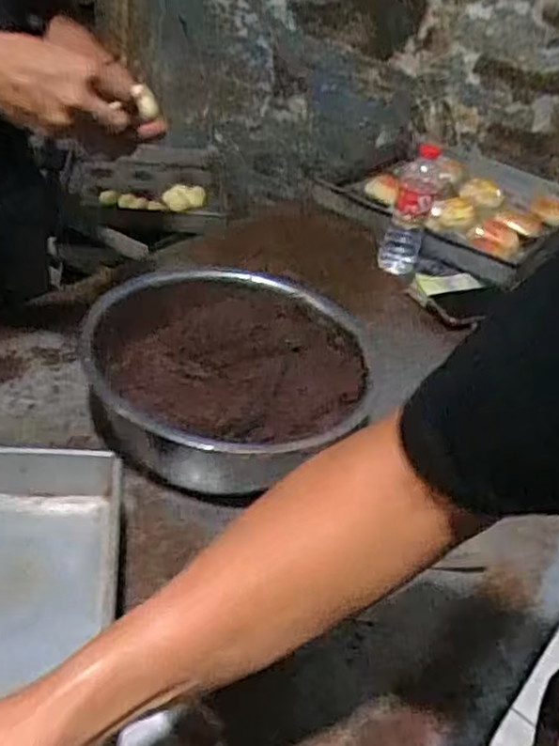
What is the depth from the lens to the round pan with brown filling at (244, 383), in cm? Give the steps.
Edges: (82, 370), (373, 370)
True size across the view ≈ 35.2 cm
Apparent size = 373 - 82 = 291 px
Focal length ≈ 700 px
Distance = focal length × true size / apparent size = 700 × 35.2 / 291 = 84.7 cm
